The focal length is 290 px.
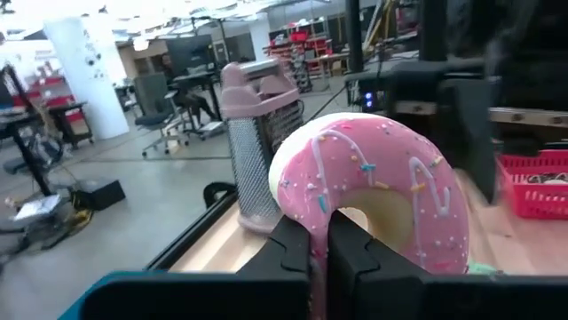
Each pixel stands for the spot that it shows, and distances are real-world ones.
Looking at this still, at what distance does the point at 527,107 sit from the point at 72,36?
6.122 meters

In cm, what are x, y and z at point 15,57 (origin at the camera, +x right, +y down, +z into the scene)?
(-429.2, -166.9, 451.2)

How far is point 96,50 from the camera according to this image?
4889 mm

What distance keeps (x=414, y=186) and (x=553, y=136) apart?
0.166 m

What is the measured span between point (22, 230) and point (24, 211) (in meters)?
0.284

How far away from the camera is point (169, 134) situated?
456.7cm

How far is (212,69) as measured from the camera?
4.253m

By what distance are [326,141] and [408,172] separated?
0.029 m

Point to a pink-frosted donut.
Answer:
(373,192)

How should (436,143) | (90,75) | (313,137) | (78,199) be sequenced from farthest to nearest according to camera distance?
(90,75) → (78,199) → (436,143) → (313,137)

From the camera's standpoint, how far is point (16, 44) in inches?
176.60

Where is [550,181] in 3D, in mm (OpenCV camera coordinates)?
(379, 27, 408)

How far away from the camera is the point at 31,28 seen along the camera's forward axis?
4.522 meters

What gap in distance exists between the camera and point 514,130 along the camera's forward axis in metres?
0.196

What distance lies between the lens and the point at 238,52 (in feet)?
16.876

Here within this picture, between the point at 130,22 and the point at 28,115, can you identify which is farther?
the point at 130,22

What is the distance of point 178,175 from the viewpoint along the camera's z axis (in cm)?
335.1

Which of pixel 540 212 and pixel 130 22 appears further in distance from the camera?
pixel 130 22
